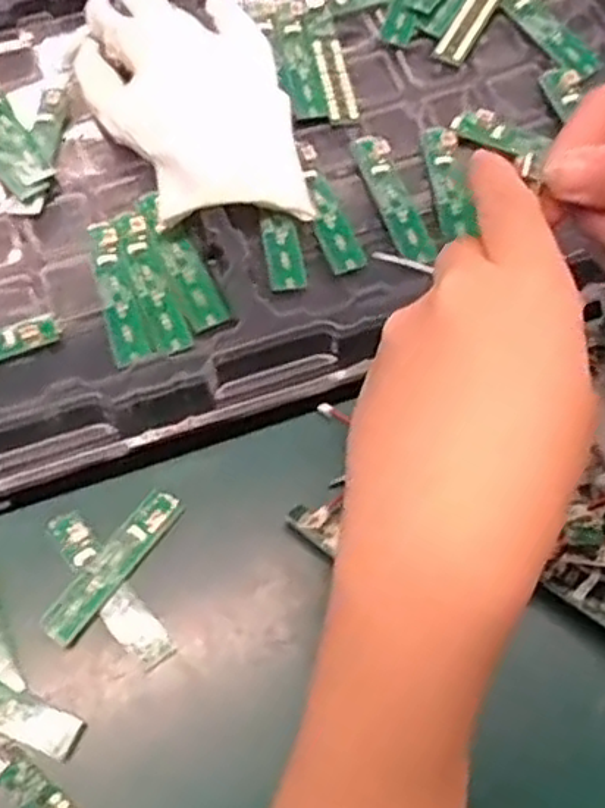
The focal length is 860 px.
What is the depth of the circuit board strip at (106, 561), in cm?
40.7
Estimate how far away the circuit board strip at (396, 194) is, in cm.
45.1
